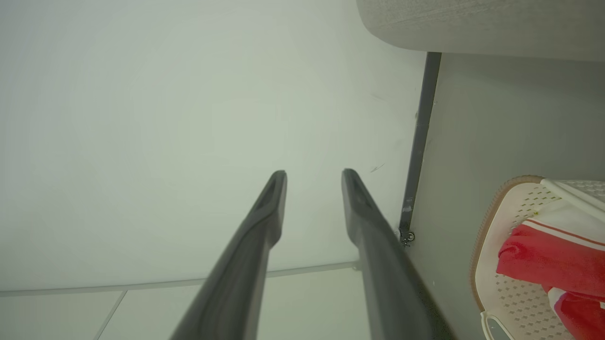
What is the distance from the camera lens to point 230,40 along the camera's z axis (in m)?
0.626

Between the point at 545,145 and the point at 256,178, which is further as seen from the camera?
the point at 256,178

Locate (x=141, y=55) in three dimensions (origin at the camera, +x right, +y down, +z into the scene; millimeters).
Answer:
(-448, -357, 603)

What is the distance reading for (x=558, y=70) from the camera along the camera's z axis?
1.320 feet

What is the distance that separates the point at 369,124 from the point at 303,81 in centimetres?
26.6

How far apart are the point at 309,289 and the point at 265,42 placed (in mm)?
1014

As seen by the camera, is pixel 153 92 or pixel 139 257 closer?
pixel 153 92

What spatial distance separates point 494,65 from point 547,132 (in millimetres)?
215

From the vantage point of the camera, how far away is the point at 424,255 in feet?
2.916

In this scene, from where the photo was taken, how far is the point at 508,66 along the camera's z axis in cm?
50.2

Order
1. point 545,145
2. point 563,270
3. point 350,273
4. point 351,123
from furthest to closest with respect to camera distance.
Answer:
point 350,273, point 351,123, point 545,145, point 563,270

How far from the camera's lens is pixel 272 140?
77.5 centimetres

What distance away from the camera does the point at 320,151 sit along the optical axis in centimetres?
81.3

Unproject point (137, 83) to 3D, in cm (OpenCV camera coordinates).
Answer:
(-47.9, -29.4, 63.1)

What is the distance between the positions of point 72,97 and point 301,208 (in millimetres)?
792

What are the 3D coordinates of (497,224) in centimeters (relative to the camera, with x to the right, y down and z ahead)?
(33.1, 6.4, 39.1)

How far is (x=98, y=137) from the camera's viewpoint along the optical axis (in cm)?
68.1

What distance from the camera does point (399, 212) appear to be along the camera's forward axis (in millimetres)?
967

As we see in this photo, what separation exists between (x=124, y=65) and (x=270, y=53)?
0.401 meters

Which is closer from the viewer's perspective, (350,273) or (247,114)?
(247,114)

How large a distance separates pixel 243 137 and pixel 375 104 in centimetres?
45.1

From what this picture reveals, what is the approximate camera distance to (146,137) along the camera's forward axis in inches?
27.76

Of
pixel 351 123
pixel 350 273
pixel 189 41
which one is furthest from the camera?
pixel 350 273
